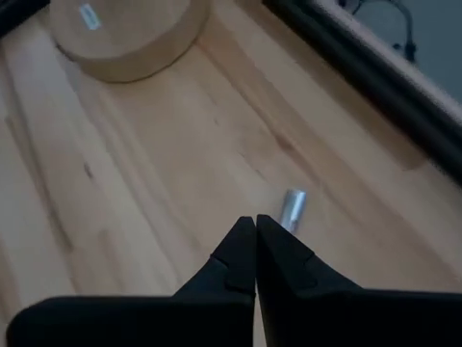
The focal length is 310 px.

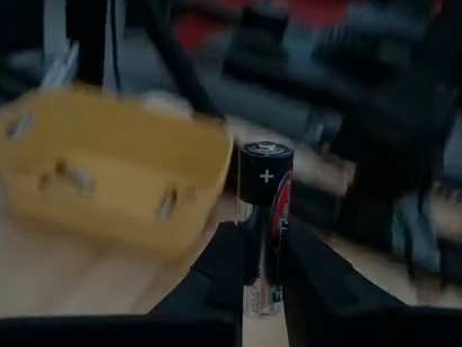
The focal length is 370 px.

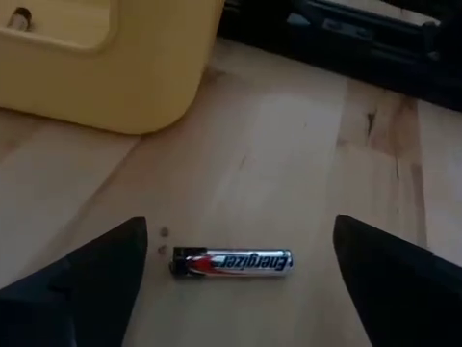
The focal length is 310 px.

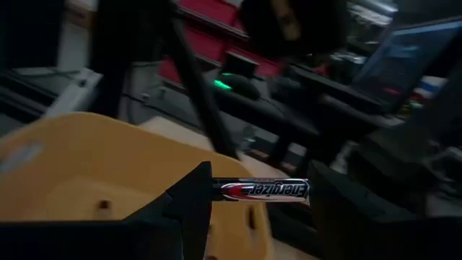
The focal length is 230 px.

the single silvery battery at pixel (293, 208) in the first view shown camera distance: 20 centimetres
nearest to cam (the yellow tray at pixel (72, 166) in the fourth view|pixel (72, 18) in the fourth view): The yellow tray at pixel (72, 166) in the fourth view
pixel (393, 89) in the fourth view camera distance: 63 centimetres
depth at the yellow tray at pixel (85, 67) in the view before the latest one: 12 centimetres
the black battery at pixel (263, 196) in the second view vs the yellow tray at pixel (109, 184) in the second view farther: The yellow tray
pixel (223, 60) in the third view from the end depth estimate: 76 centimetres
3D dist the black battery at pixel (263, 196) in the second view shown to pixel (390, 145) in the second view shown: 29 centimetres
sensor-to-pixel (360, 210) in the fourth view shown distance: 6 centimetres
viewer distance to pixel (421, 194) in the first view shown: 20 centimetres
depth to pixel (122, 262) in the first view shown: 22 centimetres
